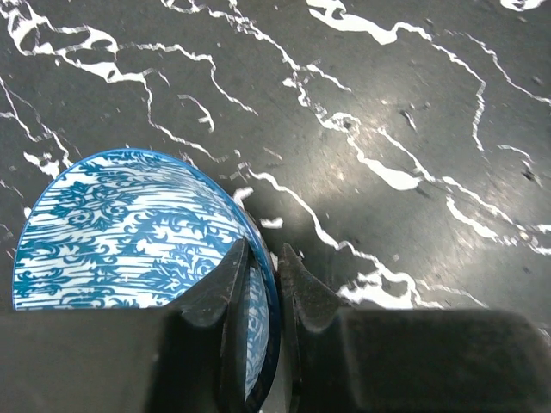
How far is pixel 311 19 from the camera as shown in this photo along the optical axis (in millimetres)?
173

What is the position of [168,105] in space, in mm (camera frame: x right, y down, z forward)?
(-56, -57, 186)

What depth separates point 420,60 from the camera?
16.3 centimetres

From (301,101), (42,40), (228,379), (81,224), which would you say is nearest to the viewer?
(228,379)

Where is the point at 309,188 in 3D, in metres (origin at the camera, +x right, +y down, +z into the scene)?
(0.020, -0.010, 0.171)

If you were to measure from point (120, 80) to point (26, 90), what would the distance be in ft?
0.21

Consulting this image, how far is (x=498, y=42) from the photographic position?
6.17 inches

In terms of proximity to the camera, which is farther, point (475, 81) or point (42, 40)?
point (42, 40)

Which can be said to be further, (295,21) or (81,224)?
(295,21)

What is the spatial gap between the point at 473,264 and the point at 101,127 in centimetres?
20.9

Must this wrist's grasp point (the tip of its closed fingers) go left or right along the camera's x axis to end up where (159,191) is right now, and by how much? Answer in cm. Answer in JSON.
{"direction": "left", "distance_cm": 4.8}

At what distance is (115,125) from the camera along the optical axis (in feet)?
0.63

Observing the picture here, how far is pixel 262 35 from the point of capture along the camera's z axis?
0.18 metres

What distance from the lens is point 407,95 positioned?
0.16 meters

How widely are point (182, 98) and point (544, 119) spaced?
0.18m

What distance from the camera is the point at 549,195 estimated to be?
0.498ft

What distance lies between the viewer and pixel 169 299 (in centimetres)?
17.4

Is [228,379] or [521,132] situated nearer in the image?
[228,379]

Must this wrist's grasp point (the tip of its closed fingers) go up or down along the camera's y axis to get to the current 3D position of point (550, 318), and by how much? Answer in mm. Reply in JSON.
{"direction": "down", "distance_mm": 31}

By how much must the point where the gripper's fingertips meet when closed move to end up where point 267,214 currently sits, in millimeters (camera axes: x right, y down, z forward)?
(1, -16, 26)

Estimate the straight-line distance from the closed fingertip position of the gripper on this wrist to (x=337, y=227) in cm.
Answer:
4.2

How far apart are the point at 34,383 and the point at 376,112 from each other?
0.17m

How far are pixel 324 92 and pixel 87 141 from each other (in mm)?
137

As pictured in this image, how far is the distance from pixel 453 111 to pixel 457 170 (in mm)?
29

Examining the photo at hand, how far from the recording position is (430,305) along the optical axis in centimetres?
16.1

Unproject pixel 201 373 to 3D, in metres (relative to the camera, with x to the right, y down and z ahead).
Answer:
(-0.011, 0.027, 0.054)

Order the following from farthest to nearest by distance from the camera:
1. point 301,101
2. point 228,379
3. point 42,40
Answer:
point 42,40
point 301,101
point 228,379
